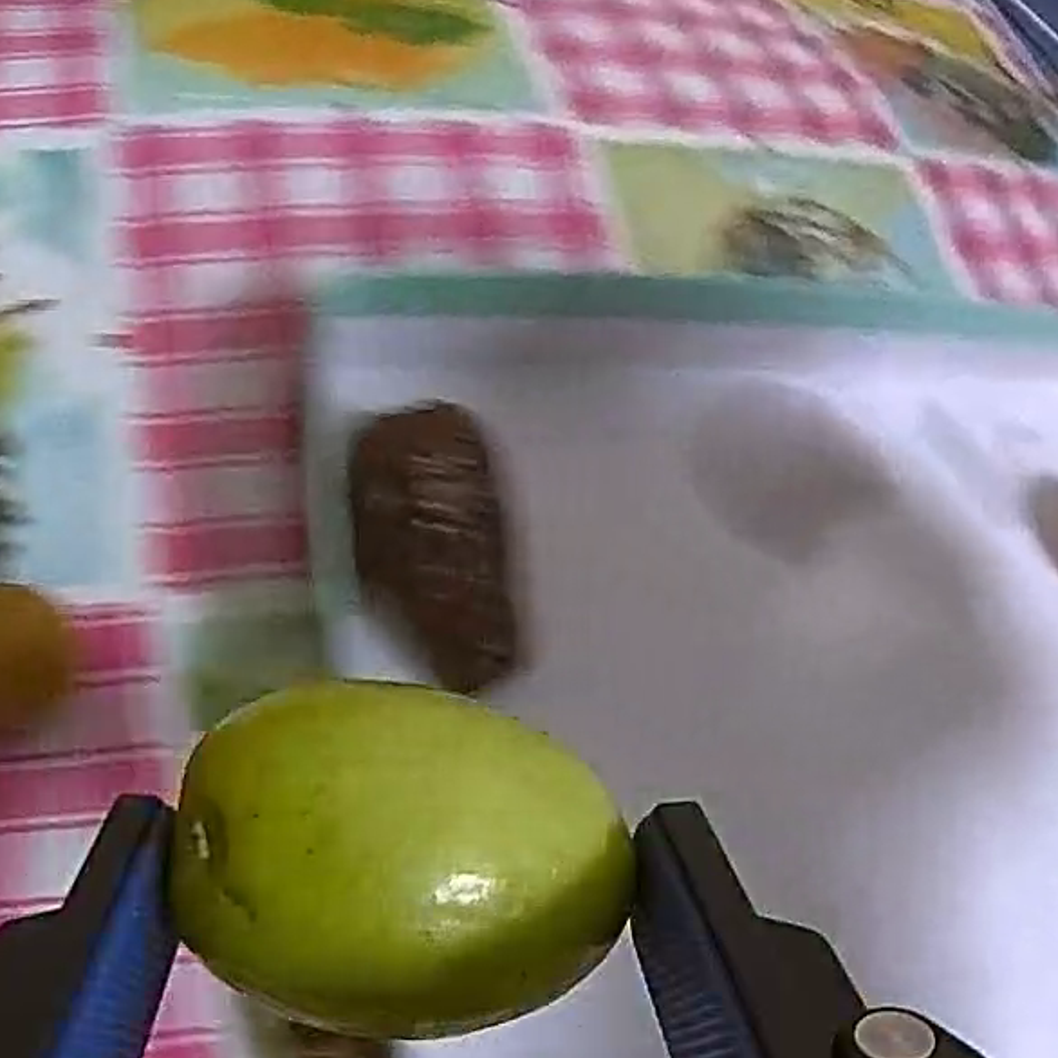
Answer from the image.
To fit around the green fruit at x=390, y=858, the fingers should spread 46 mm.
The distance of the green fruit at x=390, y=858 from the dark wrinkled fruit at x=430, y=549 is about 107 mm.
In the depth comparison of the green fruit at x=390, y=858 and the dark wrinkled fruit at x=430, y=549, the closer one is the green fruit.
